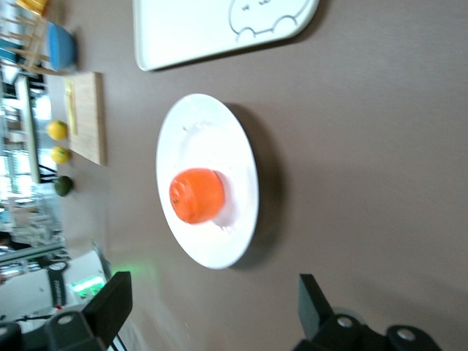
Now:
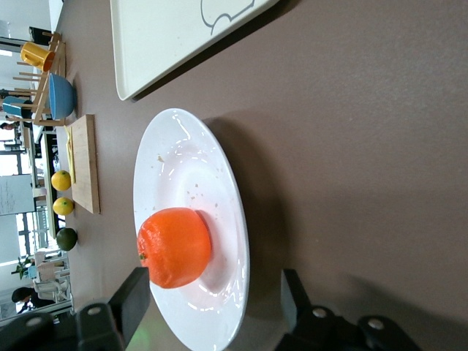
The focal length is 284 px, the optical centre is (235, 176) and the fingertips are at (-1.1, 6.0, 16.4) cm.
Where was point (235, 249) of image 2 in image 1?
[244, 201]
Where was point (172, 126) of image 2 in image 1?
[199, 106]
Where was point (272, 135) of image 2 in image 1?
[277, 124]
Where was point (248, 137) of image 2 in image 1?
[260, 122]
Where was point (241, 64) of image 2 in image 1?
[259, 69]
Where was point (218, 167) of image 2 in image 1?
[236, 142]
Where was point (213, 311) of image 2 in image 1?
[224, 240]
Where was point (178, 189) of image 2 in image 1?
[198, 153]
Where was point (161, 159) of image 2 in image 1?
[185, 129]
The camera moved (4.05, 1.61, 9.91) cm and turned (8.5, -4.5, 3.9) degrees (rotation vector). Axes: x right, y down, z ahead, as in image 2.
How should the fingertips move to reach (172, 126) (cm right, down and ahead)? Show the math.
Match in image 1: (199, 106)
Lens distortion: small
With the camera's turn undone = (199, 106) rotated by (-8.5, 4.5, -3.9) degrees = (219, 152)
Shift in x = 219 - 172 = 47 px
Pixels from centre = 219 - 235 = -16 px
Depth = (focal length × move right - pixels from centre × move ahead) / shift = (284 × 4.05 - (-16) × 9.91) / 47 = (1150.2 - (-158.56)) / 47 = 1308.76 / 47 = 27.8 cm
Right of the camera = (x - centre x) × depth / focal length = (172 - 235) × 27.8 / 284 = -6.2 cm
Down from the camera = (y - centre y) × depth / focal length = (126 - 176) × 27.8 / 284 = -4.9 cm
Offset = (right, down, depth) - fingertips = (-6.2, -4.9, 27.8) - (-1.1, 6.0, 16.4) = (-5.1, -10.9, 11.4) cm
If I closed now, would that point be between the fingertips? no
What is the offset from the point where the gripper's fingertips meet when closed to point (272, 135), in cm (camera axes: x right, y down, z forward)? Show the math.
Match in image 1: (277, 124)
Lens distortion: small
With the camera's turn undone = (277, 124) rotated by (-8.5, 4.5, -3.9) degrees = (297, 163)
Shift in y = 163 - 135 = 28 px
Pixels from centre = 163 - 176 = -13 px
Depth = (focal length × move down - pixels from centre × move ahead) / shift = (284 × 1.61 - (-13) × 9.91) / 28 = (457.24 - (-128.83)) / 28 = 586.07 / 28 = 20.9 cm
Right of the camera = (x - centre x) × depth / focal length = (272 - 235) × 20.9 / 284 = 2.7 cm
Down from the camera = (y - centre y) × depth / focal length = (135 - 176) × 20.9 / 284 = -3.0 cm
Offset = (right, down, depth) - fingertips = (2.7, -3.0, 20.9) - (-1.1, 6.0, 16.4) = (3.8, -9.0, 4.5) cm
If I closed now, would that point be between the fingertips? no
